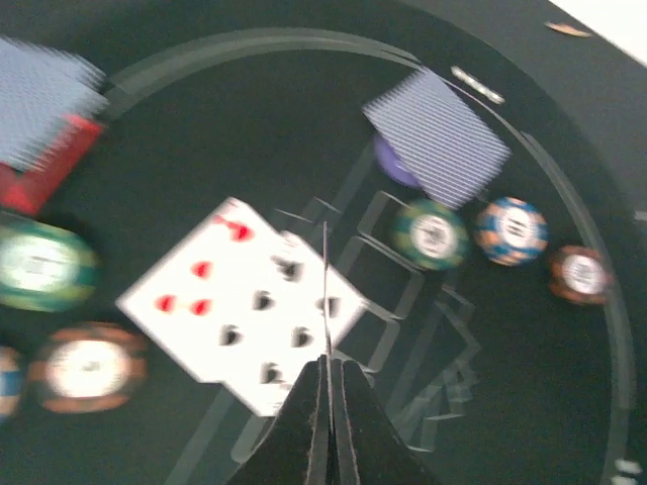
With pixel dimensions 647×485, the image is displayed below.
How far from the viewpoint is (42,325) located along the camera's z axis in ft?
0.649

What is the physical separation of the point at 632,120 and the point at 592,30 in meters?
0.087

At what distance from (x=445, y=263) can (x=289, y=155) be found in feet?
0.382

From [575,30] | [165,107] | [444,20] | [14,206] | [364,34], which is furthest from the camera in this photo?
[575,30]

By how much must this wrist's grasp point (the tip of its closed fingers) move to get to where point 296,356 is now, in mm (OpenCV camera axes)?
(-15, 29, 125)

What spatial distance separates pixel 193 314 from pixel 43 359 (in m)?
0.074

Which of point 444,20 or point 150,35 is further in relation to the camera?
point 444,20

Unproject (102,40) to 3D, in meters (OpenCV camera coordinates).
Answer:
(-0.133, -0.124, 0.239)

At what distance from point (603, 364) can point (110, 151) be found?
34.2 centimetres

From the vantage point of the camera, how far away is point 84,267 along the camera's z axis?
19.8cm

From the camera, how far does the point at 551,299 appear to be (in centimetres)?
26.8

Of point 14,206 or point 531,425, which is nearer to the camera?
point 14,206

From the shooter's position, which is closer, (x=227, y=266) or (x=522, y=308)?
(x=227, y=266)

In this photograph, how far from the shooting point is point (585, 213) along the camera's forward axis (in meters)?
0.291

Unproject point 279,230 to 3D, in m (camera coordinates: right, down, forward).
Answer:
(-0.024, -0.008, 0.236)

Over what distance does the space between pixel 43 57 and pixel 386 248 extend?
0.231 m

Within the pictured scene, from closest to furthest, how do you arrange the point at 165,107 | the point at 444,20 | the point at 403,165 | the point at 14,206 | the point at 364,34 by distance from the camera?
the point at 14,206 < the point at 165,107 < the point at 403,165 < the point at 364,34 < the point at 444,20

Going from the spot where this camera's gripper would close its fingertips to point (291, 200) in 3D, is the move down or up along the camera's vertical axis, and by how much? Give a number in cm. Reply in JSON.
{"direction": "up", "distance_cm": 6.0}

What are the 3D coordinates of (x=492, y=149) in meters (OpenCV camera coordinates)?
(0.125, -0.068, 0.284)

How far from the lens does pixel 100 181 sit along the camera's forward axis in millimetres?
220

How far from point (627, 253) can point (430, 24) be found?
227mm

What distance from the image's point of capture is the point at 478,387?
242 millimetres

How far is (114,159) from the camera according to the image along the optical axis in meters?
0.224

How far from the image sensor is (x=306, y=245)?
23.8 cm

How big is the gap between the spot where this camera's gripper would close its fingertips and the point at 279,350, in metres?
0.129

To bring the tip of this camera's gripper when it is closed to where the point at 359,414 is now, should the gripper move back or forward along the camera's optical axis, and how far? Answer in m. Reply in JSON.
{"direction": "back", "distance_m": 0.031}

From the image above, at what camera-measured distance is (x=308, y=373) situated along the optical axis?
8.2 centimetres
